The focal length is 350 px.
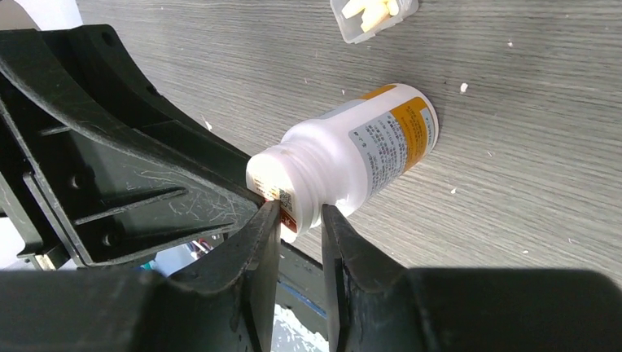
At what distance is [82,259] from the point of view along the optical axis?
15.6cm

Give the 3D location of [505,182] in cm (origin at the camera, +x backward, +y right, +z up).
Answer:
(-18.9, 10.4, -0.4)

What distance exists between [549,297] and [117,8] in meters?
0.519

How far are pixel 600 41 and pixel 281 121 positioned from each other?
21.1cm

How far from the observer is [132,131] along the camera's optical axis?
0.144 meters

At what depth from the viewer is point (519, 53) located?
0.526ft

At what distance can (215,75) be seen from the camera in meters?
0.337

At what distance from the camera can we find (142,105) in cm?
16.8

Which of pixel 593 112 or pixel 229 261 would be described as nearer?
pixel 229 261

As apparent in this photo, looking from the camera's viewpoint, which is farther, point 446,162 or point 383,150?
point 446,162

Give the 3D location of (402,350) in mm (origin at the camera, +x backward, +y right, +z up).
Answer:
(-45, 12, -22)

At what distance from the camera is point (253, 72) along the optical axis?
0.969ft

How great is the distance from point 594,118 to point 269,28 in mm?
207

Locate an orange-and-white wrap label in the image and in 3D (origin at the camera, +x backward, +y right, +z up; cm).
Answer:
(389, 141), at (-16.9, 3.7, 1.7)

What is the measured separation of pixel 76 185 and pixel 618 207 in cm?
23.8

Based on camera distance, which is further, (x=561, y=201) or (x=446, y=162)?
(x=446, y=162)

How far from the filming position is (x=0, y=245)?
594 mm

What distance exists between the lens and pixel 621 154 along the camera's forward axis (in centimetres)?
15.0
